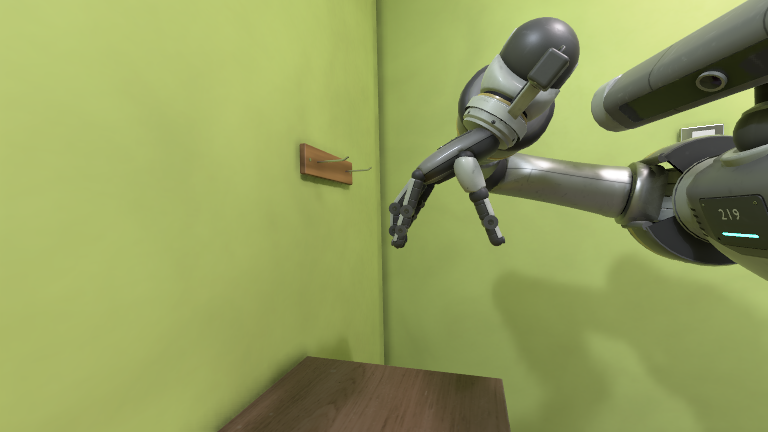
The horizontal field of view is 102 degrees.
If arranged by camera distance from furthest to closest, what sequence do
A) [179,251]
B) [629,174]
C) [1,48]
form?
[629,174]
[179,251]
[1,48]

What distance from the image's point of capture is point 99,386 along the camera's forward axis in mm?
325

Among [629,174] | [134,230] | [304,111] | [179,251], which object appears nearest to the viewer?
[134,230]

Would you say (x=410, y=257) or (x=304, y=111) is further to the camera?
(x=410, y=257)

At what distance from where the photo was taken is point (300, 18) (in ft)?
2.381

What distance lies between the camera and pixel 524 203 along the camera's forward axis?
1.043 metres

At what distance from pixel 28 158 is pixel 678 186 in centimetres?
75.6

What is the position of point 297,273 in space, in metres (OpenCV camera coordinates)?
(-0.191, 0.127, 0.689)

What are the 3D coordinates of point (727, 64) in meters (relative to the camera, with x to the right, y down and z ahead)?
(0.338, -0.149, 0.306)

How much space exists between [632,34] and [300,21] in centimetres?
93.5

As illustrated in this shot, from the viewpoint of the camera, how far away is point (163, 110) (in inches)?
15.73

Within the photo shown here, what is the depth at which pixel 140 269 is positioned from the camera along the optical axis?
368mm

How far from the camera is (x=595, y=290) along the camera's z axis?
3.118 feet

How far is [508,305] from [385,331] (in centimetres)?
51.1

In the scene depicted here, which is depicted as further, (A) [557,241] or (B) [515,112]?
(A) [557,241]

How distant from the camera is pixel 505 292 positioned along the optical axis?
107.3cm

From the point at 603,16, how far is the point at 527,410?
4.160ft

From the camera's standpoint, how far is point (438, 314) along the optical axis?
3.900 feet

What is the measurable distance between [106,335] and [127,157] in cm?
19.6

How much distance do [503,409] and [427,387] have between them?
0.132m

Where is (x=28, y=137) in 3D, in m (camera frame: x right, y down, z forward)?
(-0.317, -0.070, 0.278)

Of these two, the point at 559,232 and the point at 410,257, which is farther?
the point at 410,257

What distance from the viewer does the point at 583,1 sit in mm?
959
